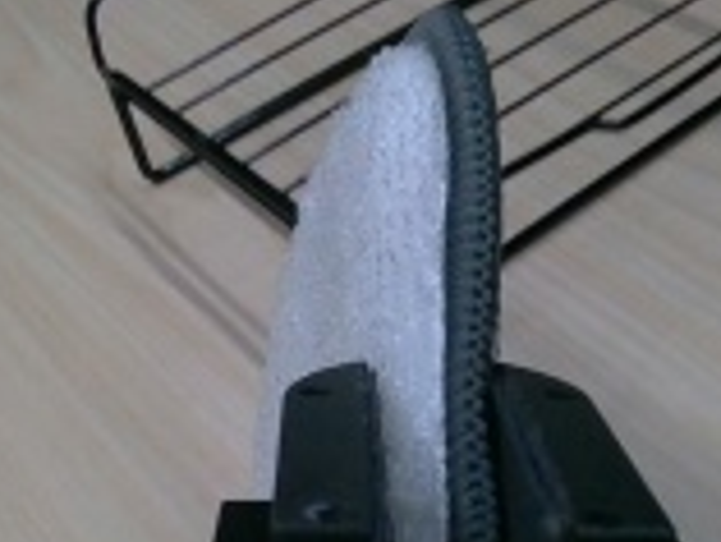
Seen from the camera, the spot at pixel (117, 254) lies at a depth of 12.0 inches.
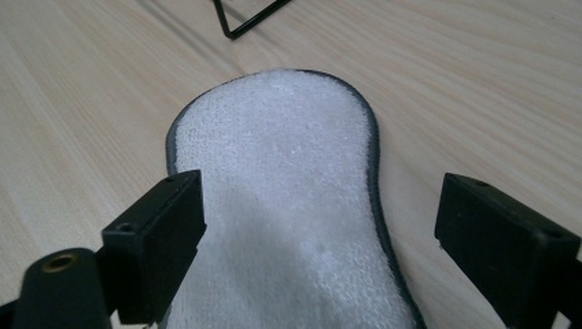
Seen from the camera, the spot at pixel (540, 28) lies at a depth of 6.8 inches.
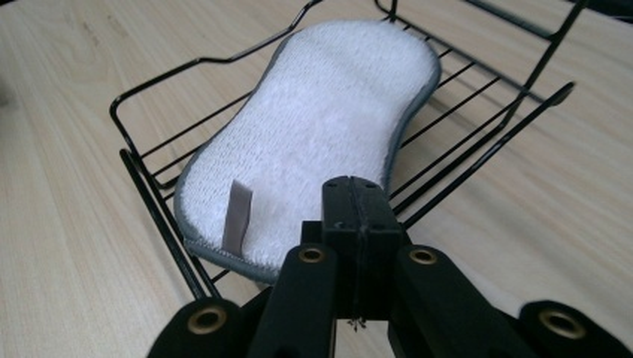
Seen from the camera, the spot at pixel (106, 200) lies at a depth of 8.1 inches.
